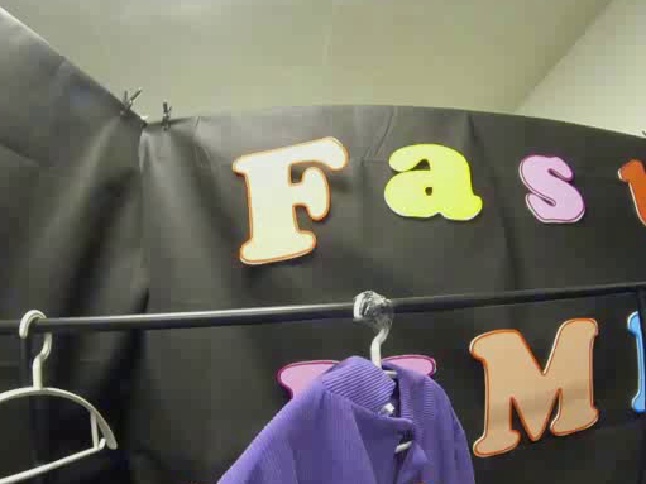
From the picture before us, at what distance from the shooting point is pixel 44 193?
57.2 centimetres

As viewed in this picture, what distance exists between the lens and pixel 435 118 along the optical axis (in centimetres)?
99.7

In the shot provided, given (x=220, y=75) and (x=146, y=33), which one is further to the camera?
(x=220, y=75)

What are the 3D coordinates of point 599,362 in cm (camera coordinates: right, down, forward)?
(60.4, 26.4, 68.6)

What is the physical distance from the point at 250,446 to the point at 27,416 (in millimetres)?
246

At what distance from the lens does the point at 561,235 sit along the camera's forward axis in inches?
32.64

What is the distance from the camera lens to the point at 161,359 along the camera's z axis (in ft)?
2.251

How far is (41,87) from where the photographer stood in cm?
59.0

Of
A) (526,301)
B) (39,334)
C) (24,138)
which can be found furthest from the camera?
(24,138)

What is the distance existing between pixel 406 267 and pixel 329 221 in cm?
19.3

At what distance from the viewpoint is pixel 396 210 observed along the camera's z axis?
853 millimetres

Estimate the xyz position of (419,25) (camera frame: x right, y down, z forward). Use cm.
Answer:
(47.7, -125.6, 172.2)

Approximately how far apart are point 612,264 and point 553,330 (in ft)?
0.929

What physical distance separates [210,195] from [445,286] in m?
0.560

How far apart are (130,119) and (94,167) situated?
27.0 centimetres

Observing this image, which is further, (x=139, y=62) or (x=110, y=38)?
(x=139, y=62)

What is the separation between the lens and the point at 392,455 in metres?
0.316

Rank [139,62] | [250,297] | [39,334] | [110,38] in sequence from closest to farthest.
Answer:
1. [39,334]
2. [250,297]
3. [110,38]
4. [139,62]

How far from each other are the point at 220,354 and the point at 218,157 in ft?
1.765

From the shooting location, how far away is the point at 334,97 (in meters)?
2.286

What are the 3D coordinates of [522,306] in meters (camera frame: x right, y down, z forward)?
(0.405, 0.134, 0.735)

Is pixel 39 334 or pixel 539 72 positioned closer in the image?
pixel 39 334

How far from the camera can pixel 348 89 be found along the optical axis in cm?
220.9
